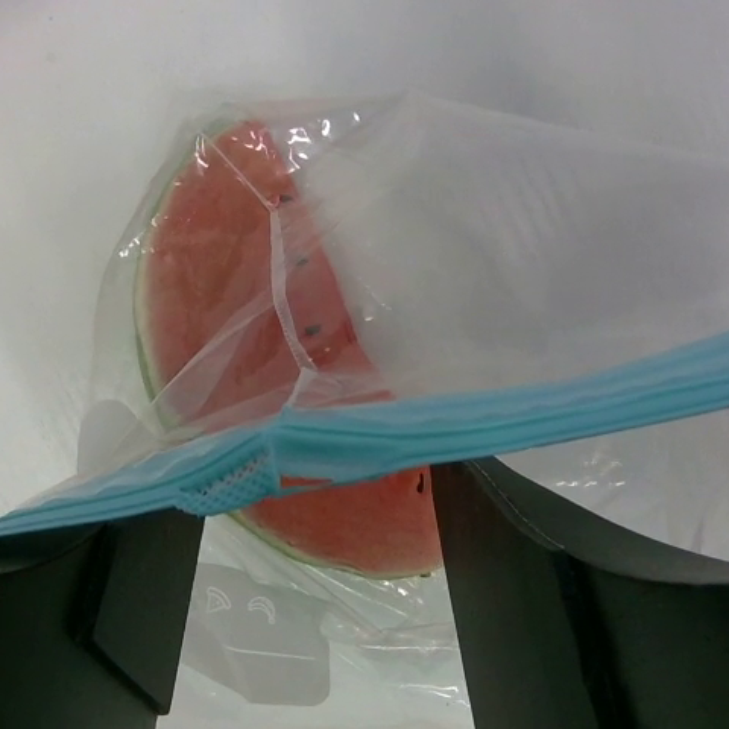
**Question:** Is the gap between the fingertips and the zip-top bag at (504, 245) smaller than 1.9 inches? Reply YES or NO.
**Answer:** NO

**Question:** Is the gap between the fingertips and the fake watermelon slice at (224, 290) smaller than 5 inches? Reply YES or NO.
**Answer:** YES

